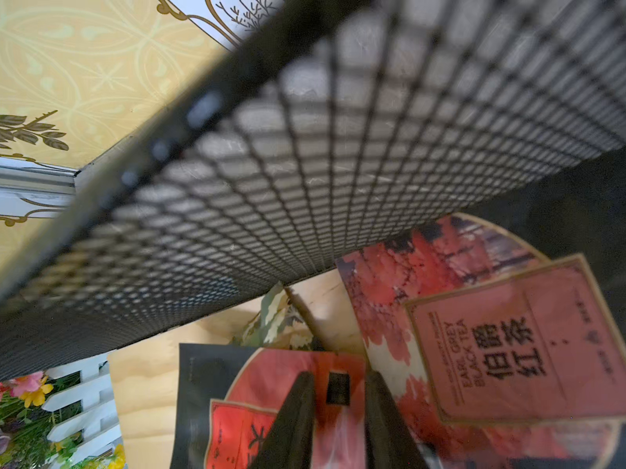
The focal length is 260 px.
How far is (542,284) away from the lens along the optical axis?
71mm

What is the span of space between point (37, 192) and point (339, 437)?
0.71 meters

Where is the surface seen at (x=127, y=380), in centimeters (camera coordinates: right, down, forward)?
(-11.6, 8.6, 17.6)

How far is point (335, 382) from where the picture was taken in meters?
0.10

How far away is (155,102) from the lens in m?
0.44

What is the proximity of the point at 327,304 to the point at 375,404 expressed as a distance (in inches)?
1.69

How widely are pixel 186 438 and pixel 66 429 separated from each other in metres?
0.36

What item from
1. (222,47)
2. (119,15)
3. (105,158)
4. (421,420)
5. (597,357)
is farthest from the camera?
(105,158)

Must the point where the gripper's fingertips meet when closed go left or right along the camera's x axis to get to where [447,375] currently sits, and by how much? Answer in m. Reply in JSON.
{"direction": "right", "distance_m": 0.036}

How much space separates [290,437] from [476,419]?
5.9cm

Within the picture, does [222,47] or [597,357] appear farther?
[222,47]

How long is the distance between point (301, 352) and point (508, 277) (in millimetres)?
76

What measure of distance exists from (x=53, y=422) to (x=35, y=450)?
2.6 cm

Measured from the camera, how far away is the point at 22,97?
38.4cm

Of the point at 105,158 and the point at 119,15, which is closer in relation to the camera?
the point at 119,15

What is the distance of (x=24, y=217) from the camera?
0.54m

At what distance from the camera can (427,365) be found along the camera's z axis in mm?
86

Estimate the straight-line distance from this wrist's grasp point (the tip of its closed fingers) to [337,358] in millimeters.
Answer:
9

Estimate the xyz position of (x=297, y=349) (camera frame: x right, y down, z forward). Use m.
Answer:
(-0.006, 0.044, 0.107)

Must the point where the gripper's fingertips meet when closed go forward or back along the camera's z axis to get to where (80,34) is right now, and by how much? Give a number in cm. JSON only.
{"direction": "forward", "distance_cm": 22.6}

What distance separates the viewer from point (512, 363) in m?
0.07

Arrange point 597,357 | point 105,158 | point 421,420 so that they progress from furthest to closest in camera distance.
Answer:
1. point 105,158
2. point 421,420
3. point 597,357

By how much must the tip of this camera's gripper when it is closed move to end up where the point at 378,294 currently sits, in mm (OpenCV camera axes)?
(16, -31, 0)

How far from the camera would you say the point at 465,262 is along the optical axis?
0.08m

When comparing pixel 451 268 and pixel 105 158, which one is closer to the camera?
pixel 451 268

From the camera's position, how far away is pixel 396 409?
6.8cm

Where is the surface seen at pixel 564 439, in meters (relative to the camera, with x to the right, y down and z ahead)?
(0.069, 0.053, 0.067)
